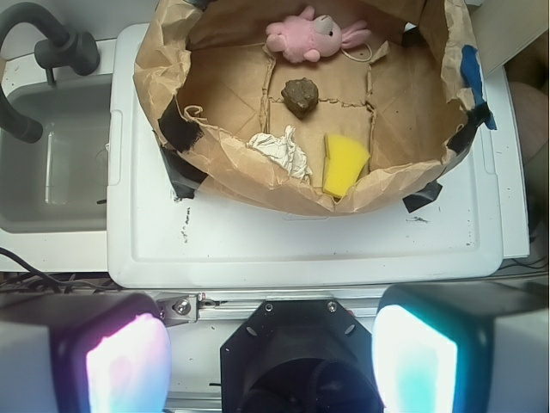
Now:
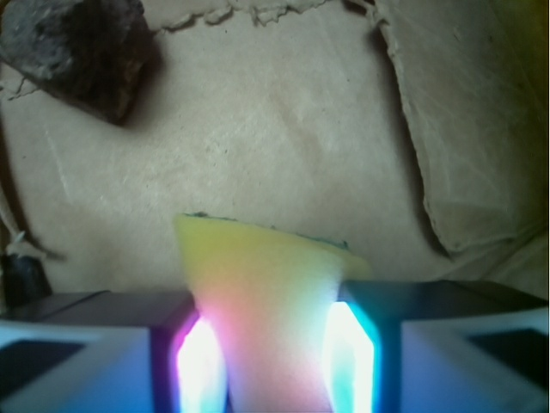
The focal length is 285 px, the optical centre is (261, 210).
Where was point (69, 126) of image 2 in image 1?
[287, 115]
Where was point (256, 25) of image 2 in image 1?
[342, 106]
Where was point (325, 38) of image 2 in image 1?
[358, 115]
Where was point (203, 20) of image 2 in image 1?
[329, 101]
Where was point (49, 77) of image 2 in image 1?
[302, 106]
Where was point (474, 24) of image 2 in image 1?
[405, 123]
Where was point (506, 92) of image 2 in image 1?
[408, 144]
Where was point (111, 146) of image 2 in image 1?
[296, 123]
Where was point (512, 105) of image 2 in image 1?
[408, 148]
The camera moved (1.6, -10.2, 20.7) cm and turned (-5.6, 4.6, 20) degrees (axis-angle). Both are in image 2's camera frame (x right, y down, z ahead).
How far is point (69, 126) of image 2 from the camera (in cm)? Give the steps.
Match in image 1: (287, 115)
Lens distortion: too large to triangulate
Estimated depth: about 7.3 cm
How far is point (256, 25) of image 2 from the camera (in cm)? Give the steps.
Match in image 1: (342, 106)
Lens distortion: too large to triangulate
Estimated depth: about 7.6 cm
